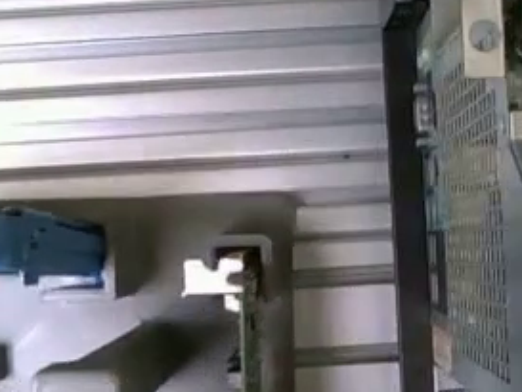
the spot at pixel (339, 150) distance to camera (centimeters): 37.5
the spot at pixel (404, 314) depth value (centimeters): 35.4
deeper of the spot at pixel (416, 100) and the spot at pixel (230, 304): spot at pixel (416, 100)
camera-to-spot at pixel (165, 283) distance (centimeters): 36.6
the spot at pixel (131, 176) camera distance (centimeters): 37.9
